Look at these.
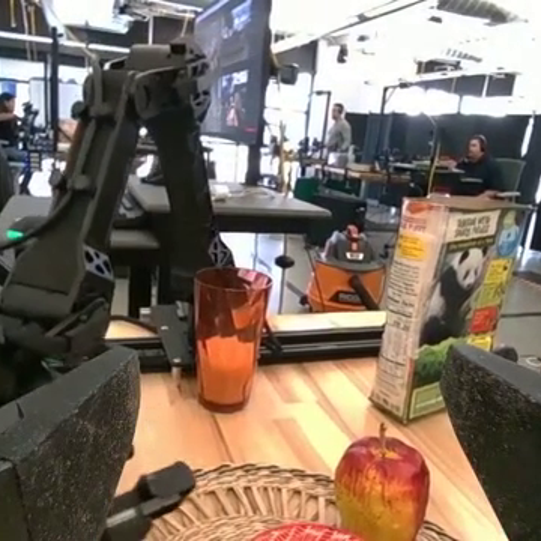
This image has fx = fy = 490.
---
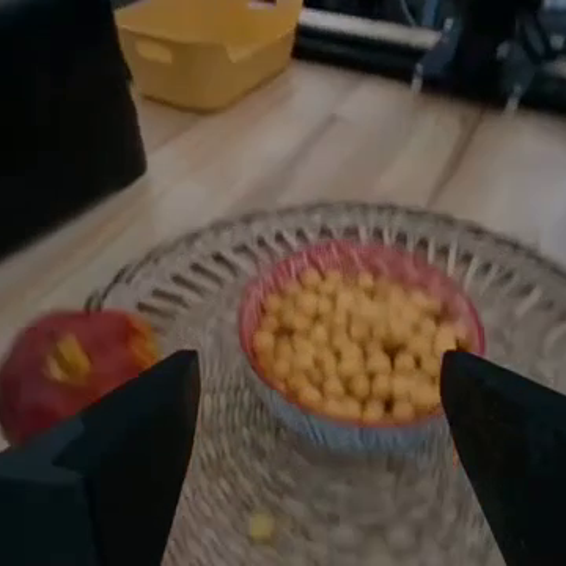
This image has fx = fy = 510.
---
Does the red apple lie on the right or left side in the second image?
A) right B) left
B
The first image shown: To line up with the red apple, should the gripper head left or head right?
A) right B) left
A
